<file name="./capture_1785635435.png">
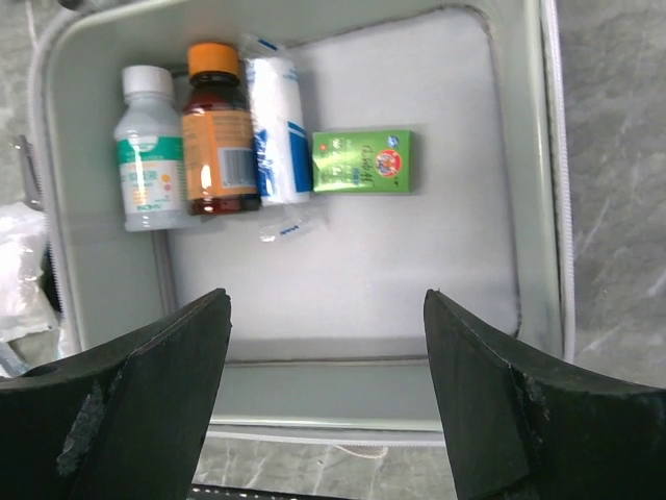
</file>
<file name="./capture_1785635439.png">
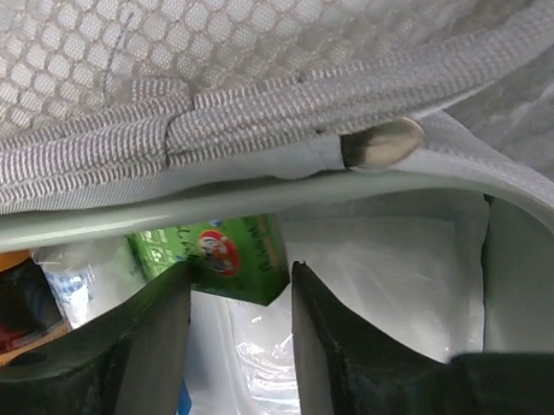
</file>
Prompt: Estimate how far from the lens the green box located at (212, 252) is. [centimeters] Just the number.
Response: 13.7

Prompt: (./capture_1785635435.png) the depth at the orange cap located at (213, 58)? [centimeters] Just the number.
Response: 23.5

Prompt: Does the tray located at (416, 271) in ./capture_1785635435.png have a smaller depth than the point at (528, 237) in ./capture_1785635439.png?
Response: No.

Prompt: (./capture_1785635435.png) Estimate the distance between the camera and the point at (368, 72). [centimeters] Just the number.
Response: 24.4

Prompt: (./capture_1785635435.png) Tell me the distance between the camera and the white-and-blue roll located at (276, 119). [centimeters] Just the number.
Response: 23.0

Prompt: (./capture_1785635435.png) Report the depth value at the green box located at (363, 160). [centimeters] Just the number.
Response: 23.3

